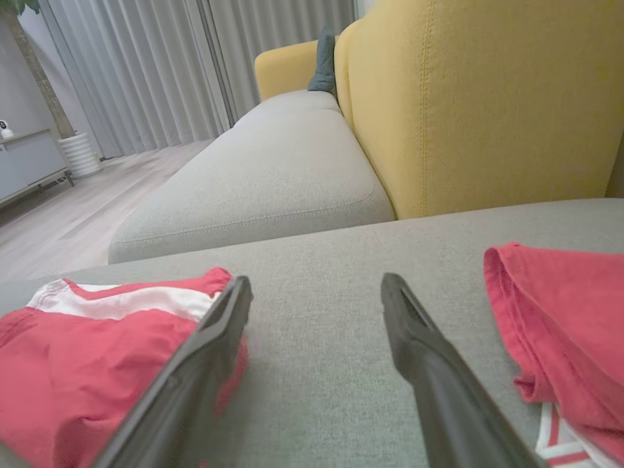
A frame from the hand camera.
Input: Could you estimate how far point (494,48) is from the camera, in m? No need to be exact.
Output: 0.40 metres
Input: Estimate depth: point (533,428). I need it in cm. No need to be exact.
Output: 15 centimetres
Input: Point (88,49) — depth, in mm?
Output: 3333 millimetres
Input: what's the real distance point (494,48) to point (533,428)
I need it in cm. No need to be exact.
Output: 42 centimetres
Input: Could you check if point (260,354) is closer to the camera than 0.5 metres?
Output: yes
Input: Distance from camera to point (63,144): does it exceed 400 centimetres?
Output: no
